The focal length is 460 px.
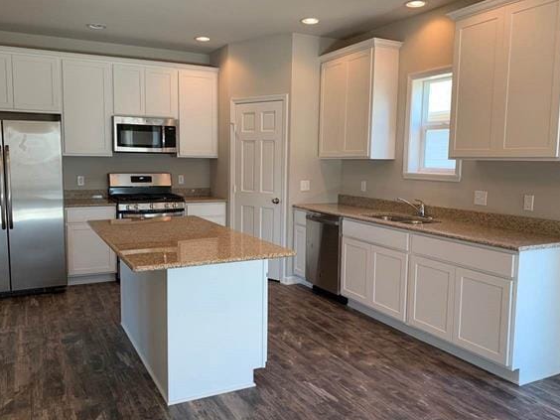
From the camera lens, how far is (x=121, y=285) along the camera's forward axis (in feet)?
12.4

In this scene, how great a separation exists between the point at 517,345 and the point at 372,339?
1100 millimetres

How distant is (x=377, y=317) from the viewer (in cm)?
412

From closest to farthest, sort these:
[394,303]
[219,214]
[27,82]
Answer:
[394,303] < [27,82] < [219,214]

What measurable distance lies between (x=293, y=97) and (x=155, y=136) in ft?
5.83

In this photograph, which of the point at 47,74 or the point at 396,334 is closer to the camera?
the point at 396,334

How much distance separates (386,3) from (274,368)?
10.3 feet

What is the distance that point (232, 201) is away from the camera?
18.4 ft

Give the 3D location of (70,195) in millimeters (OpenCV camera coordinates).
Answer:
(-2498, -178, 5392)

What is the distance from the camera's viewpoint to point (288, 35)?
4.95 m

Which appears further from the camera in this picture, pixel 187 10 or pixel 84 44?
pixel 84 44

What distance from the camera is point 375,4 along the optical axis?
157 inches

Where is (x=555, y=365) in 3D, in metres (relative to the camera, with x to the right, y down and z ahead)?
(1.84, 1.04, 3.14)

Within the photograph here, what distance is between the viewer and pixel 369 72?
14.4ft

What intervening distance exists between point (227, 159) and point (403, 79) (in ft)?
7.44

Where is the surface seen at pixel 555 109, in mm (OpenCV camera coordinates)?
(1695, -618, 2874)

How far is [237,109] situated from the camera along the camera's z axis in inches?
215

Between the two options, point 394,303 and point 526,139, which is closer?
point 526,139

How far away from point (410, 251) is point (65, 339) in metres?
2.79

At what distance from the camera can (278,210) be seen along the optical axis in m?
5.16

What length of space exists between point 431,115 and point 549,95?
4.70ft

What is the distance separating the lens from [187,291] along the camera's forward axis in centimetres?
259

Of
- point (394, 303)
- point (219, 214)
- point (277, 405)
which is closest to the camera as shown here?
point (277, 405)
